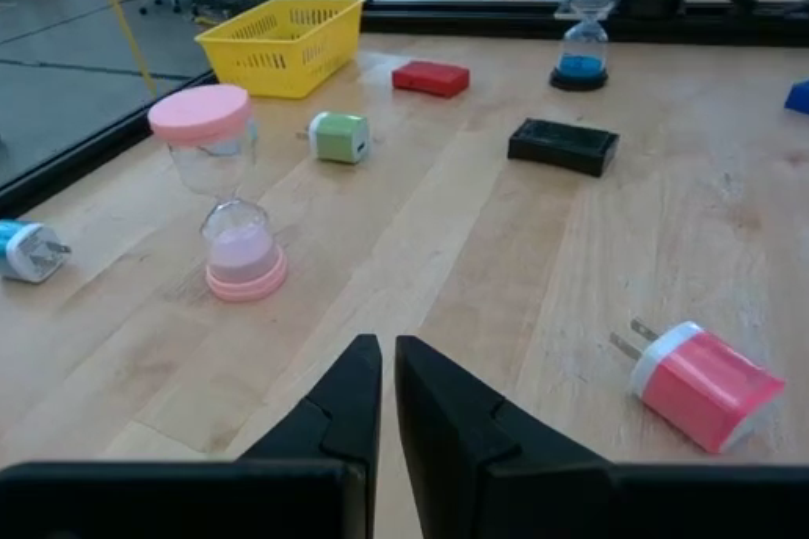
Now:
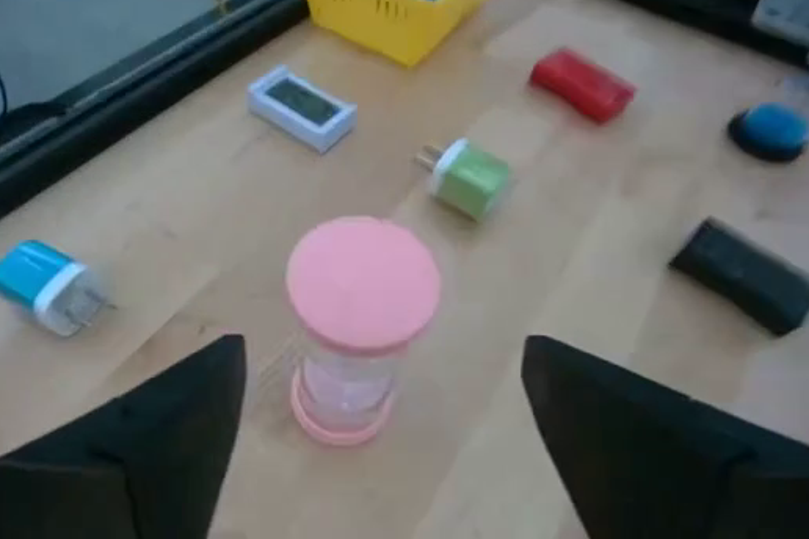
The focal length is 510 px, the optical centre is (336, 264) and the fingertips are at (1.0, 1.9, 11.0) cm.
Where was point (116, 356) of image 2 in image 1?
[75, 287]
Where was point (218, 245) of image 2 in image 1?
[154, 216]
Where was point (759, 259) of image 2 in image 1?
[565, 127]
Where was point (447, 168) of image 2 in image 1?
[316, 129]
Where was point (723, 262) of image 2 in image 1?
[539, 137]
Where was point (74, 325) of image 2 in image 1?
[41, 272]
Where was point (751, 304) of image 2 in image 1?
[569, 160]
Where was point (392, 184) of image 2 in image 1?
[288, 161]
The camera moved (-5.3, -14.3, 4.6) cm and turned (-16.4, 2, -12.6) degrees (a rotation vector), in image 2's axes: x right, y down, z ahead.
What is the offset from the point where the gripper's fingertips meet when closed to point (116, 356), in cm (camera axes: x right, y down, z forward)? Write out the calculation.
Match in image 1: (75, 287)
Lens distortion: small
With the camera's turn undone = (75, 287) rotated by (16.4, -2, 12.6) degrees = (58, 74)
Parallax in y = 74 - 356 = -282 px
Pixels from centre = 74 - 264 = -190 px
Depth = (focal length * move down - pixels from centre * move ahead) / parallax = (510 * (-14.3) - (-190) * 4.6) / (-282) = (-7293 - (-874)) / (-282) = -6419 / (-282) = 22.8 cm
Right of the camera = (x - centre x) * depth / focal length = (116 - 336) * 22.8 / 510 = -9.8 cm
Down from the camera = (y - centre y) * depth / focal length = (356 - 264) * 22.8 / 510 = 4.1 cm
Offset = (right, down, depth) - fingertips = (-9.8, 4.1, 22.8) - (1.0, 1.9, 11.0) = (-10.8, 2.2, 11.8) cm
Would closing now pinch that exact spot? no
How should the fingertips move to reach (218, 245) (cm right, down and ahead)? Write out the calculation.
Match in image 1: (154, 216)
Lens distortion: small
With the camera's turn undone = (154, 216) rotated by (16.4, -2, 12.6) degrees = (151, 13)
Parallax in y = 13 - 245 = -232 px
Pixels from centre = 13 - 264 = -251 px
Depth = (focal length * move down - pixels from centre * move ahead) / parallax = (510 * (-14.3) - (-251) * 4.6) / (-232) = (-7293 - (-1154.6)) / (-232) = -6138.4 / (-232) = 26.5 cm
Right of the camera = (x - centre x) * depth / focal length = (218 - 336) * 26.5 / 510 = -6.1 cm
Down from the camera = (y - centre y) * depth / focal length = (245 - 264) * 26.5 / 510 = -1.0 cm
Offset = (right, down, depth) - fingertips = (-6.1, -1.0, 26.5) - (1.0, 1.9, 11.0) = (-7.1, -2.9, 15.5) cm
Would closing now pinch that exact spot? no
